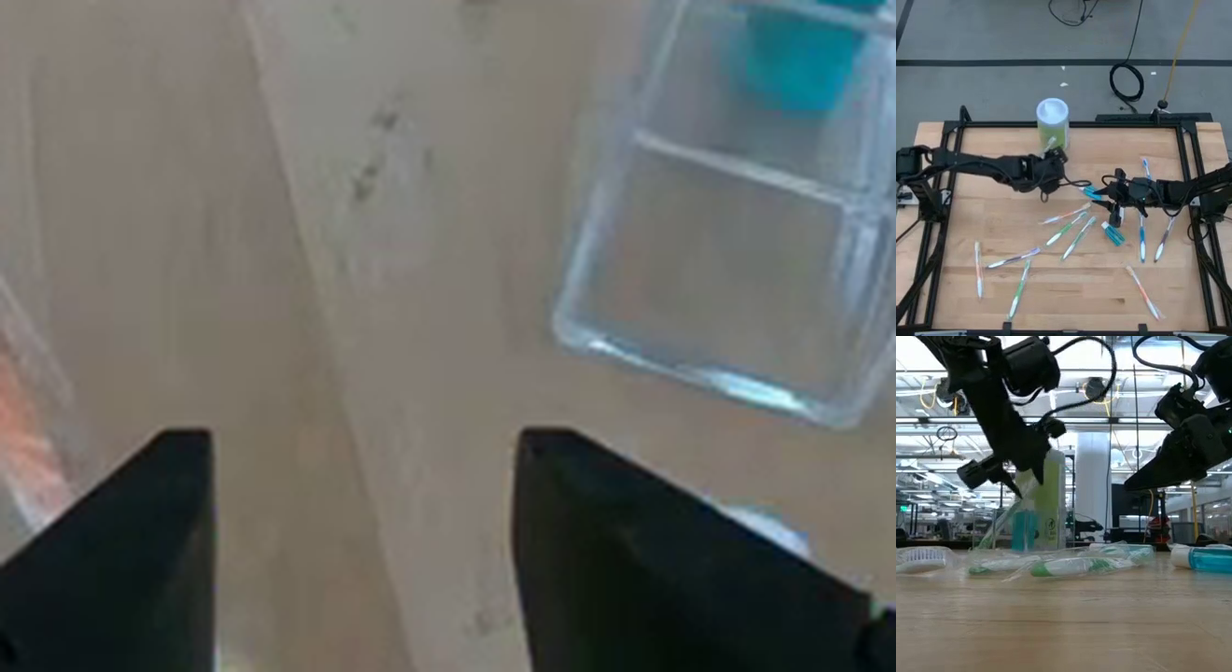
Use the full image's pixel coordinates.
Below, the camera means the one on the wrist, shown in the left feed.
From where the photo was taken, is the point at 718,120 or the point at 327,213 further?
the point at 718,120

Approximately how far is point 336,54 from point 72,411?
106 millimetres

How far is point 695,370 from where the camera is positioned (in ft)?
0.84

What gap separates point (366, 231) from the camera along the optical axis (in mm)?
263

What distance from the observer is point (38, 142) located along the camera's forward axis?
0.866ft

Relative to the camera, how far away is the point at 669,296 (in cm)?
26.5

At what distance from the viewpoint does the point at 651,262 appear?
27.1 centimetres

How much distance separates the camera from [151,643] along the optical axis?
0.07m

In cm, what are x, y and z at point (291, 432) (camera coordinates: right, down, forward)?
(-2.6, 1.6, 23.1)

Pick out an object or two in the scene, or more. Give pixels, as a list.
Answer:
- see-through holder [831, 38]

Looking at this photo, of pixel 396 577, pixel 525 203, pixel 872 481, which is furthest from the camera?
pixel 525 203

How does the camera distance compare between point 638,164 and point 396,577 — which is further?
point 638,164

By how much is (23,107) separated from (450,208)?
0.282 ft

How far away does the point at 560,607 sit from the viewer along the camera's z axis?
9.8 cm

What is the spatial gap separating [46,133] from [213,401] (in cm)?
7.2

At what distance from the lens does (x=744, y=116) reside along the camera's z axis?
30.2 centimetres

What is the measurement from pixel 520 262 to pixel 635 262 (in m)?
0.02

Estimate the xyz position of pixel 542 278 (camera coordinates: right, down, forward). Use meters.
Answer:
(0.016, -0.011, 0.263)
